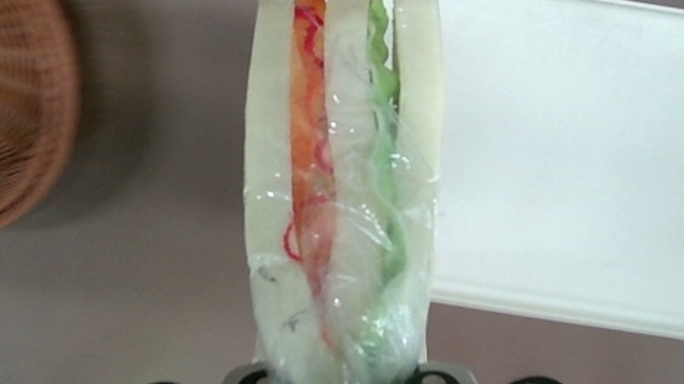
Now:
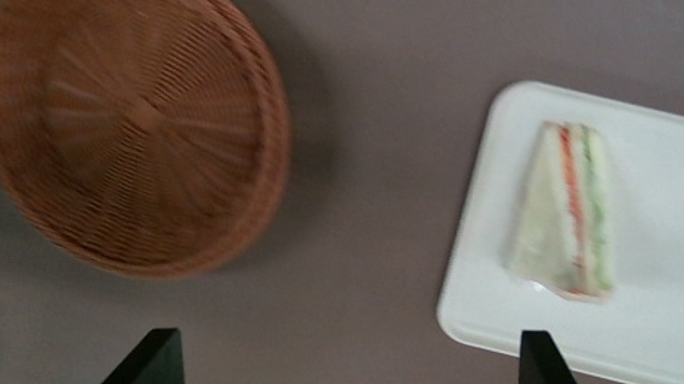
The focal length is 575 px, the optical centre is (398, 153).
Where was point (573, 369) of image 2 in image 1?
[462, 302]
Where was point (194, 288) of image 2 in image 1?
[23, 249]
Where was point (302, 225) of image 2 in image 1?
[129, 163]
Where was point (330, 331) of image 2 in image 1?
[185, 284]
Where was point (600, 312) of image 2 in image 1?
[484, 234]
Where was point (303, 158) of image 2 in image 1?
[115, 83]
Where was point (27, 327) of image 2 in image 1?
out of view
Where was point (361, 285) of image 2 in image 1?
[210, 228]
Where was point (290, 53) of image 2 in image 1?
out of view
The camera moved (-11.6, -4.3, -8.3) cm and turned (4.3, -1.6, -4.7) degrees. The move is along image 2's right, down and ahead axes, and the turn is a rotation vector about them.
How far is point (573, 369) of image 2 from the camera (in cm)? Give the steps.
Match in image 1: (462, 302)
Lens distortion: small
With the camera's turn undone = (462, 302) rotated by (-4.3, 1.6, 4.7) degrees = (465, 355)
Shift in x = 465 − 573 = -108 px
Pixels from centre = 465 − 398 = 67 px
Depth = (focal length × move right − pixels from centre × move ahead) / shift = (575 × (-11.6) − 67 × (-8.3)) / (-108) = (-6670 − (-556.1)) / (-108) = -6113.9 / (-108) = 56.6 cm
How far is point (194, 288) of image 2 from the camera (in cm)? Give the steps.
Match in image 1: (23, 249)
Lens distortion: small
With the camera's turn undone = (23, 249) rotated by (-4.3, 1.6, 4.7) degrees = (32, 261)
Shift in x = 32 − 194 = -162 px
Pixels from centre = 32 − 398 = -366 px
Depth = (focal length × move right − pixels from centre × move ahead) / shift = (575 × (-11.6) − (-366) × (-8.3)) / (-162) = (-6670 − 3037.8) / (-162) = -9707.8 / (-162) = 59.9 cm
